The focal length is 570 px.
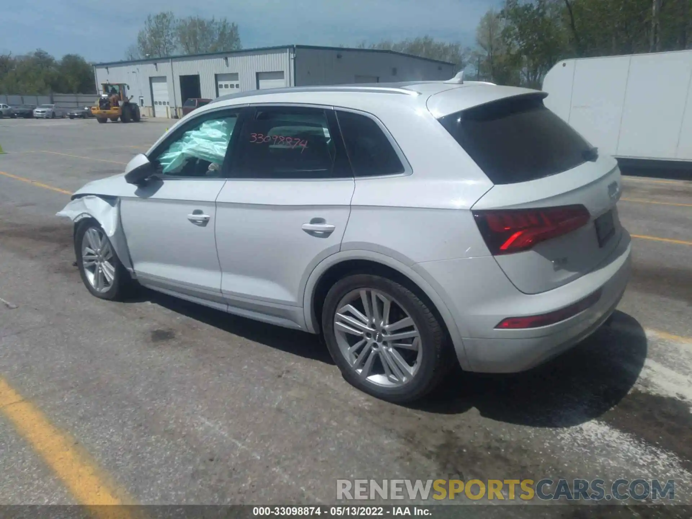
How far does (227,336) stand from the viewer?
4.39m

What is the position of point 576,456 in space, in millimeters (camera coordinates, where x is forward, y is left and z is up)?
(2881, -1170, -1001)

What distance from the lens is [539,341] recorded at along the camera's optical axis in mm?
2865

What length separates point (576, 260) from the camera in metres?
3.02

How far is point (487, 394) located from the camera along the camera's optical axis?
3479mm

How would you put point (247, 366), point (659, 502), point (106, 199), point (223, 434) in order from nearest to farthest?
point (659, 502), point (223, 434), point (247, 366), point (106, 199)

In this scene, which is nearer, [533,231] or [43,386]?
[533,231]

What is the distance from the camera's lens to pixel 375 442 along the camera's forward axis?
9.89 feet

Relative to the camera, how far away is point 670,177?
13961 millimetres

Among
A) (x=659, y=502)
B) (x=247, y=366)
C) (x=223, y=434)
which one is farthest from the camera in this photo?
(x=247, y=366)

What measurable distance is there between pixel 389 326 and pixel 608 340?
1.93 meters

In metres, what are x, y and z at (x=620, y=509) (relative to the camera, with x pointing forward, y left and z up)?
(2.53, -1.23, -1.12)

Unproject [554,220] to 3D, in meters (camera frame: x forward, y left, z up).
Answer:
(2.86, -1.05, 0.20)

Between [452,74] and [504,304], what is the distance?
2385 inches

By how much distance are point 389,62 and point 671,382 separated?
1906 inches

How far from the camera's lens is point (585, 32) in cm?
3522

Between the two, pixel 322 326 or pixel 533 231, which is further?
pixel 322 326

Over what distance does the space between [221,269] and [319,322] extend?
838 mm

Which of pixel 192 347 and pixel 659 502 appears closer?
pixel 659 502

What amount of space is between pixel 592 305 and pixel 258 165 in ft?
7.31

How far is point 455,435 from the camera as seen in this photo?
3.07 metres

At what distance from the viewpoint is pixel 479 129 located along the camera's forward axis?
3.10 metres

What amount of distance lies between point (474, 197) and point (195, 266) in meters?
2.24
